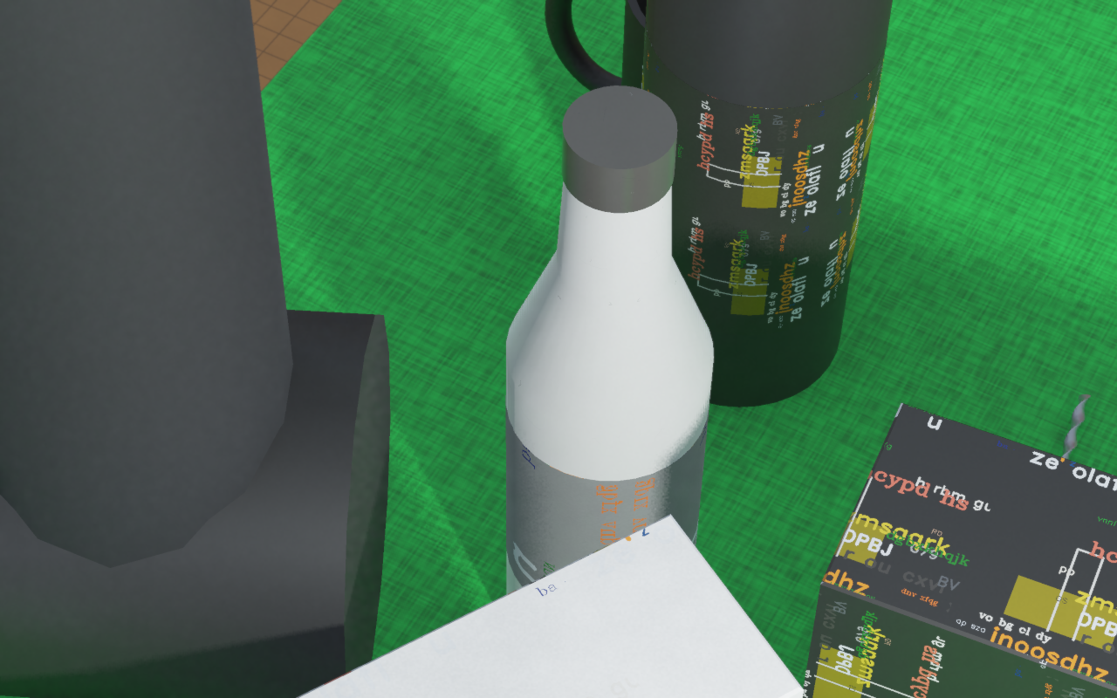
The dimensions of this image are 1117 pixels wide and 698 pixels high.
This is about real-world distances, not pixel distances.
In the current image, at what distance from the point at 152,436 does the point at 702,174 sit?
0.978 feet

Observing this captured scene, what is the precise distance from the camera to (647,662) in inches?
23.39

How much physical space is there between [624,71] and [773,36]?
166 millimetres

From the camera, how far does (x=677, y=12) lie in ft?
2.584

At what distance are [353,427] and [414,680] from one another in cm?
6.3

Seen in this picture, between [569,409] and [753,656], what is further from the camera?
[569,409]

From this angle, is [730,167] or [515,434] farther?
[730,167]

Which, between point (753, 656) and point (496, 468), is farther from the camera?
point (496, 468)

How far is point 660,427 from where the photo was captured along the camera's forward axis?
29.12 inches

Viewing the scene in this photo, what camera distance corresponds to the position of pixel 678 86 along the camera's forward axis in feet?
2.655

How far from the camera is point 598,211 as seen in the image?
688mm

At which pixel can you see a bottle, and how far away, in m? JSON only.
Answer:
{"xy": [606, 352], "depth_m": 0.722}

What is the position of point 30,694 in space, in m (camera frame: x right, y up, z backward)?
(-0.131, -0.086, -0.649)

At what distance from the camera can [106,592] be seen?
24.21 inches

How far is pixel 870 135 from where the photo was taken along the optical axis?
84.4cm

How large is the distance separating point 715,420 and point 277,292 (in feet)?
1.130

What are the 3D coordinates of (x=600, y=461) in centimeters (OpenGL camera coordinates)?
(1.2, -3.2, -74.7)

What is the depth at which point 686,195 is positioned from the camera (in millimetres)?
842
